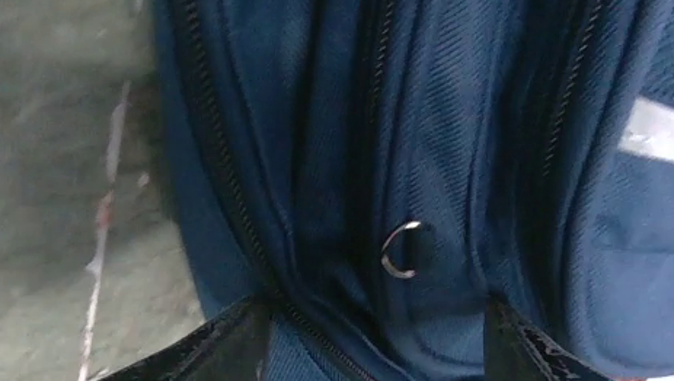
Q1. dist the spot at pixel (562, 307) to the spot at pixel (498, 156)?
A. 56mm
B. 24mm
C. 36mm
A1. C

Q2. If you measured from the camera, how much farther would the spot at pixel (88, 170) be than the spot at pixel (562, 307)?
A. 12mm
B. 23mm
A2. B

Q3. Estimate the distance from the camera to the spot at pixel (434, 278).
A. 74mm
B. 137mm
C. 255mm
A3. B

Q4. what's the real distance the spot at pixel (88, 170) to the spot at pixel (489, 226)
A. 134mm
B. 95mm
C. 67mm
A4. B

